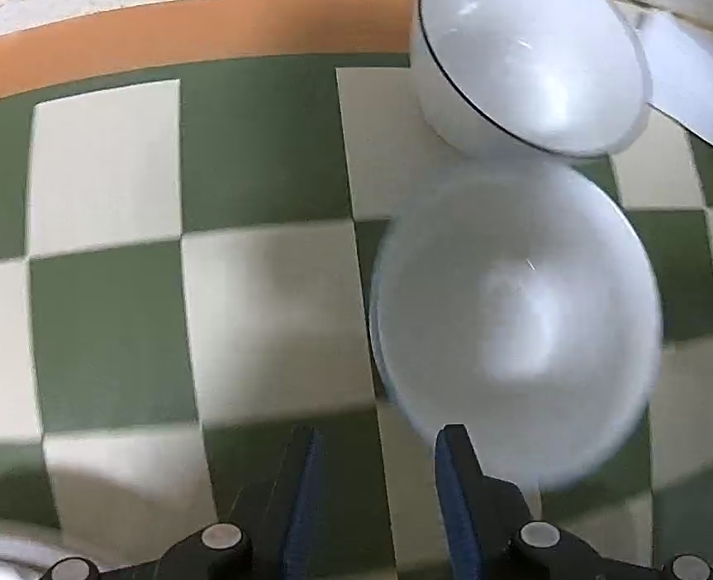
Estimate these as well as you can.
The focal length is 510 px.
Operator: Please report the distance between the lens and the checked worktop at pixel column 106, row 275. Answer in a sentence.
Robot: In camera coordinates, the checked worktop at pixel column 106, row 275 has a depth of 0.197 metres.
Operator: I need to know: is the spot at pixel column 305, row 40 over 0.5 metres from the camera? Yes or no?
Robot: no
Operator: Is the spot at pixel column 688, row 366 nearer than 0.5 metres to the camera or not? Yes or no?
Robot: yes
